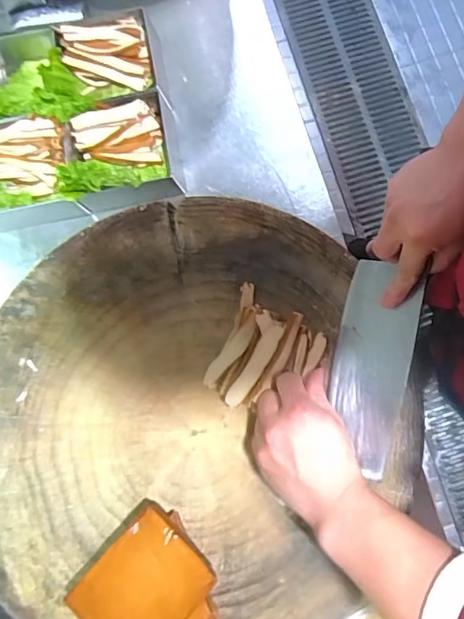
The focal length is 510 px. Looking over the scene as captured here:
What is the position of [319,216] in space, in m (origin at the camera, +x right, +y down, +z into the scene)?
(0.113, -0.123, 0.633)

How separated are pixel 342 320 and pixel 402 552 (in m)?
0.226

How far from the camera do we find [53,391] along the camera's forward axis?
57.1 cm

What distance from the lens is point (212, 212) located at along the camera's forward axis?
56.2cm

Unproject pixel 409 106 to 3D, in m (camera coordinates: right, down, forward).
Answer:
(0.558, -0.647, 1.479)

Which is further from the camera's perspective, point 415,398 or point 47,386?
point 47,386

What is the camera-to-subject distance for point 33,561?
0.544 m

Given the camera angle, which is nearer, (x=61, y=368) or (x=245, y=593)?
(x=245, y=593)

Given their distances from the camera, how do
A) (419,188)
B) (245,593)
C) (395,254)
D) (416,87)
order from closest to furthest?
(419,188) → (395,254) → (245,593) → (416,87)

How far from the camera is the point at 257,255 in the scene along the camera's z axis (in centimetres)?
54.6

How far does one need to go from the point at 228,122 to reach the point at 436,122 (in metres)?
1.055

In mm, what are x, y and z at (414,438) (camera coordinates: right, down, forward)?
(181, 125, 487)

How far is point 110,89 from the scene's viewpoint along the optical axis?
697 mm

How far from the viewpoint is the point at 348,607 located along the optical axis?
486 millimetres

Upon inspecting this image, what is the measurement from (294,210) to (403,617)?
44.9 cm

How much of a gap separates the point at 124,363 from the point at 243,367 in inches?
5.21

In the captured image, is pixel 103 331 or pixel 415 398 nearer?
pixel 415 398

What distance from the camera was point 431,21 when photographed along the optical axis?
1.512 meters

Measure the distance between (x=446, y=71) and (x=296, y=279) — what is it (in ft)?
4.379

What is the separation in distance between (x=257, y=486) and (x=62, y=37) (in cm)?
60.0

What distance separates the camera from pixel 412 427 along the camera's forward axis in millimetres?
487

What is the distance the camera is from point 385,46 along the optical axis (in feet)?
5.001

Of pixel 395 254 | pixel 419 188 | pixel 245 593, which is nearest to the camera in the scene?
pixel 419 188
